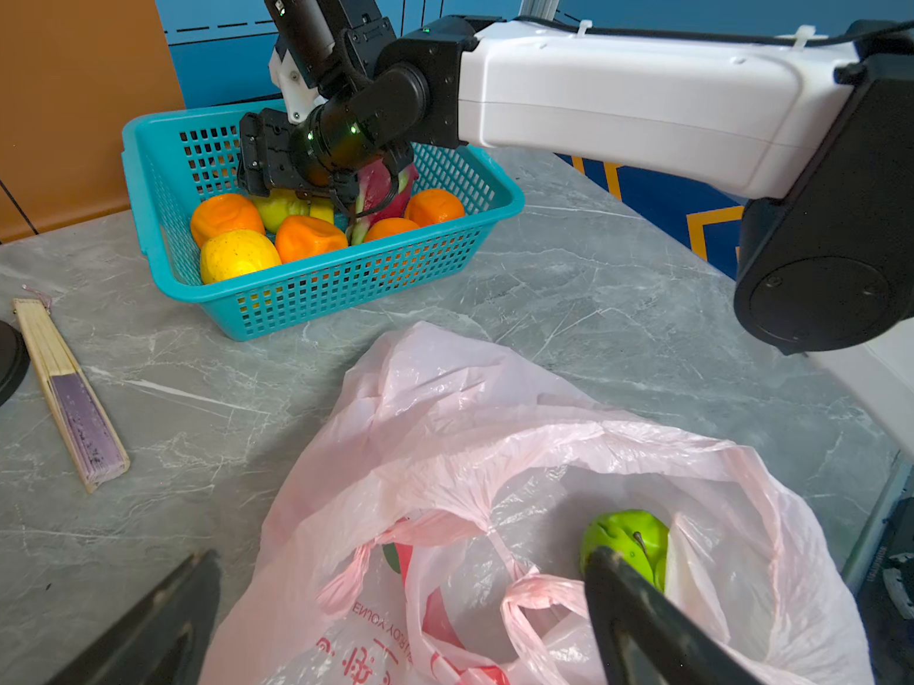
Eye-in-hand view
### find the forward offset of the plastic bag at <419, 471> from the fingertips along the tool axis
Measure in cm. Number only.
7.3

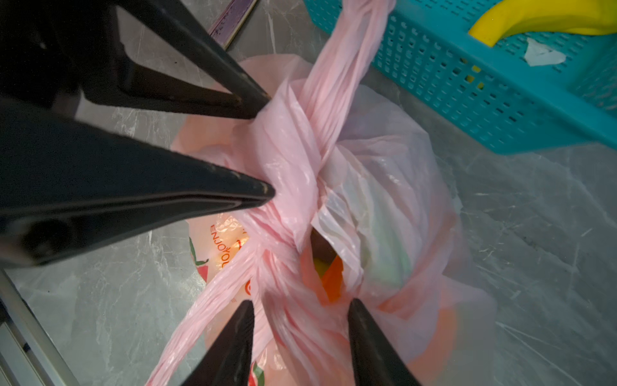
### find the forward offset of the teal basket at <521, 107> from the fingertips along the tool axis
Measure in cm. Number only.
9.5

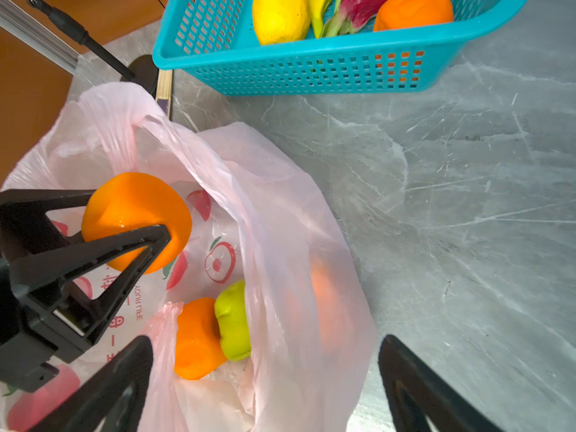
### find the forward offset of the teal basket at <206, 42> from the fingertips along the tool axis
Measure in cm. Number only.
35.5

